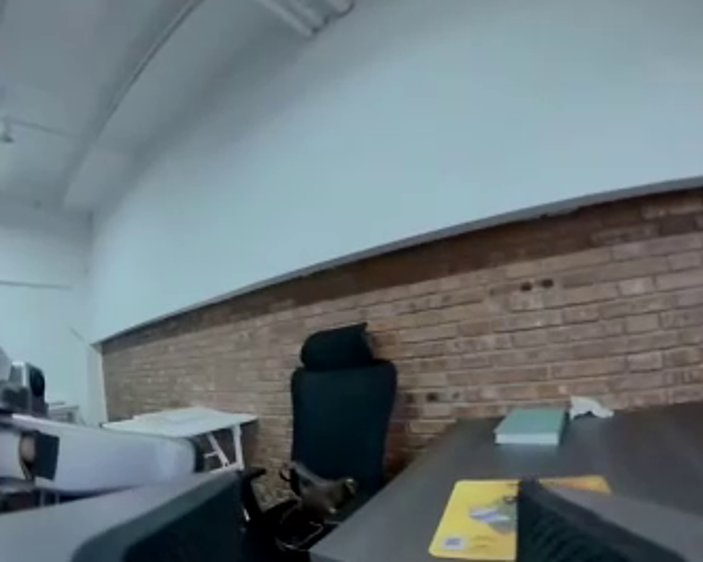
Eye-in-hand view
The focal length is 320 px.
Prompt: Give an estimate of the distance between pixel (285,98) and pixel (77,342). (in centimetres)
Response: Approx. 358.7cm

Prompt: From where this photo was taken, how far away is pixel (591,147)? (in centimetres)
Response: Approx. 82.2cm

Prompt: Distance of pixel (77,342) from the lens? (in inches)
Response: Approx. 121.8in

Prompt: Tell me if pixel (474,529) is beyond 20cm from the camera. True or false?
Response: True

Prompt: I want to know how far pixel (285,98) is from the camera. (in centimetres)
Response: Approx. 163.0cm

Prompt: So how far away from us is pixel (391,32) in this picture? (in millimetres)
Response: Approx. 1318mm

